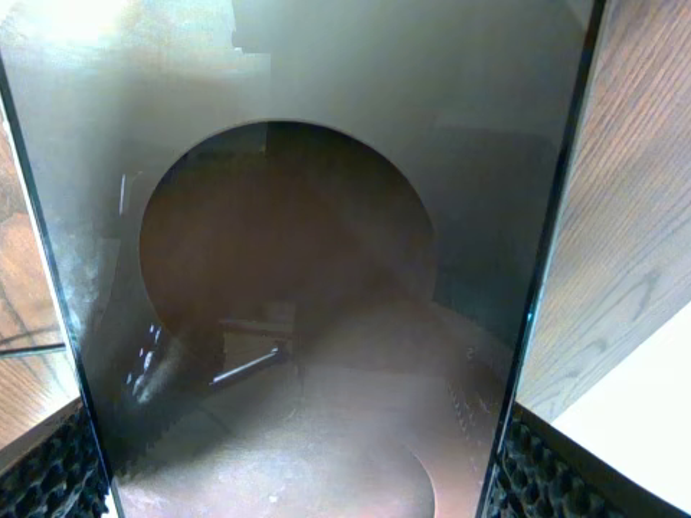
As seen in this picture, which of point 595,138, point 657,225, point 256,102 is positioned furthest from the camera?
point 657,225

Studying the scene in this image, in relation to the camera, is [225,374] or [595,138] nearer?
[225,374]

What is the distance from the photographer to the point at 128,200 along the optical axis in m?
0.069

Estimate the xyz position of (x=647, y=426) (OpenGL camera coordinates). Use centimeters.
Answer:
(40.3, -22.5, -65.5)

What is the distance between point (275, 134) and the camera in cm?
6.4

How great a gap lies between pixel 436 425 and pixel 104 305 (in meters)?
0.062

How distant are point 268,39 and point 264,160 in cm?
1.6

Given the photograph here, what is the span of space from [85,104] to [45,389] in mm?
344

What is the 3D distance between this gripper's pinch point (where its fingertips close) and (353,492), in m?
0.017

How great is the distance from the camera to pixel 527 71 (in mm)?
62

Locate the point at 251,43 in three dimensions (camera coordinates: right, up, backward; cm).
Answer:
(-1.2, 2.8, -6.0)

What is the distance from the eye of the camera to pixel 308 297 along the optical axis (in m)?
0.074

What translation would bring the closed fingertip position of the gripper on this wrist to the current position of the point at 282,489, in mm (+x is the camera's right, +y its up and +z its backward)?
(-5, -14, -1)

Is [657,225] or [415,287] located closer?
[415,287]

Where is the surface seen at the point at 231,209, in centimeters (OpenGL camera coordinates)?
(-1.7, 0.7, -6.9)

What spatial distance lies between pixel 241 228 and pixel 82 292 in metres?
0.031

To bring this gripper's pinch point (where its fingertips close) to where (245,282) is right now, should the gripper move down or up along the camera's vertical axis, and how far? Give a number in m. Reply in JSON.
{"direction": "up", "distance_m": 0.030}

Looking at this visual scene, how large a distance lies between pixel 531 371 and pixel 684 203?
0.966 feet

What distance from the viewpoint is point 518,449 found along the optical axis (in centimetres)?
8.1

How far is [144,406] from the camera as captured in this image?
0.277 ft

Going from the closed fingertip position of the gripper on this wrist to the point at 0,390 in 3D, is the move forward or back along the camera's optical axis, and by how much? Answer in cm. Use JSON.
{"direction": "forward", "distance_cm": 21.7}

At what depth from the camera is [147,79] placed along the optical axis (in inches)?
2.42

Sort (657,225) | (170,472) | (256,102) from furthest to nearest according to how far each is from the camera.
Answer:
(657,225)
(170,472)
(256,102)

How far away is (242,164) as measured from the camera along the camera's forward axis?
0.066 metres

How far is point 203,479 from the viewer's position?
94 mm

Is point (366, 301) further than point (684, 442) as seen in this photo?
No

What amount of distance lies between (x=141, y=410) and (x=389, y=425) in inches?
1.82
